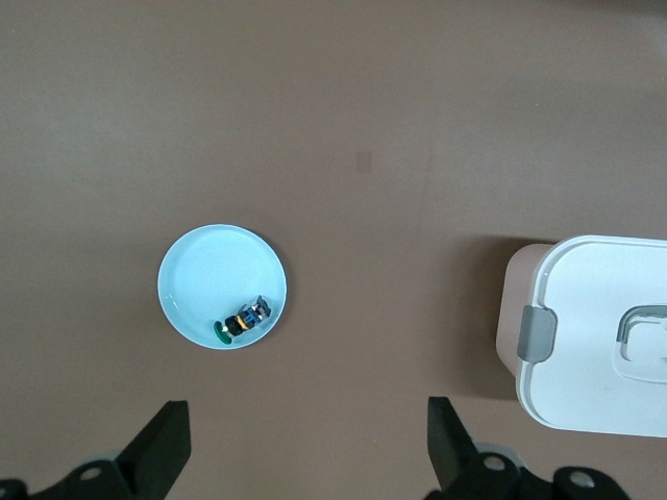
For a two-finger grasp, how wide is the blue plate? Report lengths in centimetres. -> Around 18.7cm.
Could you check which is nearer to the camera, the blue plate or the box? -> The box.
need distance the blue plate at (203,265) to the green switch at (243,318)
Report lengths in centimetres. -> Around 10.0cm.
